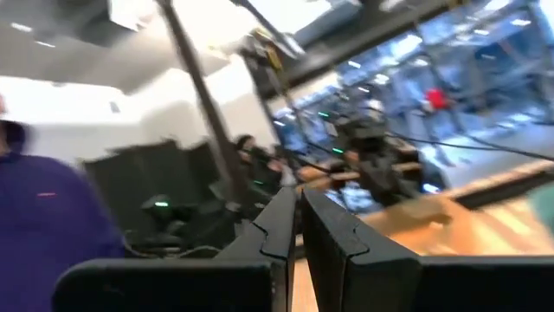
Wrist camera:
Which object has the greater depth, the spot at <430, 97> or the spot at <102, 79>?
spot at <430, 97>
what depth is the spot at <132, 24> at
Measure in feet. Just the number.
9.9
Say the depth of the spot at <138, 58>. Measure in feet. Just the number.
11.5
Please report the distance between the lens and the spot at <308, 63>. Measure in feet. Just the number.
14.7
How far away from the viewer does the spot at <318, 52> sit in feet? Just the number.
14.5
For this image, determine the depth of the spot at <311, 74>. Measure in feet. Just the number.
14.8
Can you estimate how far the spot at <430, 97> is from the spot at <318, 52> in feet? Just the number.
6.0
